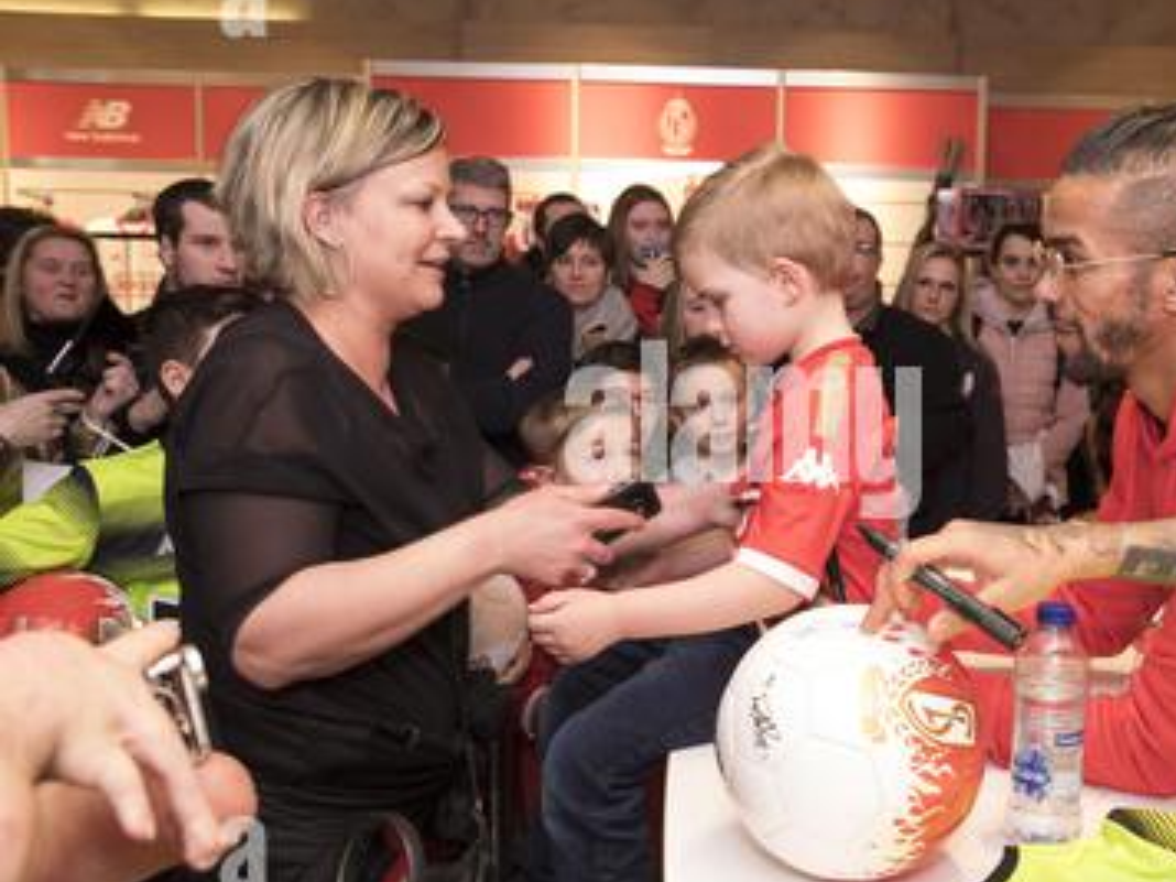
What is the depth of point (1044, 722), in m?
1.65
